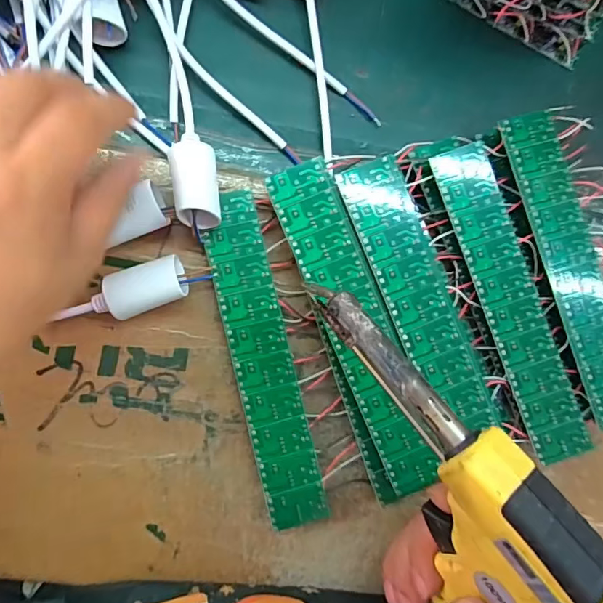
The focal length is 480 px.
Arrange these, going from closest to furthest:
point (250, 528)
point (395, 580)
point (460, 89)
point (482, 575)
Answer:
1. point (482, 575)
2. point (395, 580)
3. point (250, 528)
4. point (460, 89)

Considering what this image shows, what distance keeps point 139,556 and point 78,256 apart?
19.2 centimetres

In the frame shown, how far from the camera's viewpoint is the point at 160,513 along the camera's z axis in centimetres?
28.9

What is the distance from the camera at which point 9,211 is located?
0.17 m

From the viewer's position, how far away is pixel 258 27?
307 mm

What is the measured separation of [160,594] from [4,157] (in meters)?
0.24

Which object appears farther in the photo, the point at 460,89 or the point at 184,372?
the point at 460,89

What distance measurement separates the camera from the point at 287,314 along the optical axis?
308mm

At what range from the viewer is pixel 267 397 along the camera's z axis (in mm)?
290

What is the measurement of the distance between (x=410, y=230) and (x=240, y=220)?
104 mm

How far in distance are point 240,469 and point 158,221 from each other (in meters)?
0.16

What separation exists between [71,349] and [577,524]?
26.9 centimetres

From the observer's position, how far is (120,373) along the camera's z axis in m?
0.29

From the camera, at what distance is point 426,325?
0.948ft

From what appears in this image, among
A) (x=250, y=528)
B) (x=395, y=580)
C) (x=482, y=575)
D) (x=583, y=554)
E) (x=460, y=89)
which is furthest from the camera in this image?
(x=460, y=89)

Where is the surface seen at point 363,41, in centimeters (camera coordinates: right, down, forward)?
(4.3, -18.1, 32.8)

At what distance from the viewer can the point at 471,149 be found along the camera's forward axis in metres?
0.30

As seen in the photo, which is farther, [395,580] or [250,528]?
[250,528]

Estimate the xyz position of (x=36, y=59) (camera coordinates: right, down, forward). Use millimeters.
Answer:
(-149, -136, 261)

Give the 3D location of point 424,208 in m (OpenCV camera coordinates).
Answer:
(0.080, -0.060, 0.311)

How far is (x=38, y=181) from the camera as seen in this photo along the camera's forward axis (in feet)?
0.57

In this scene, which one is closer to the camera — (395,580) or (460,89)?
(395,580)

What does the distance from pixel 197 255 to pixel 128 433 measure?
0.12 meters
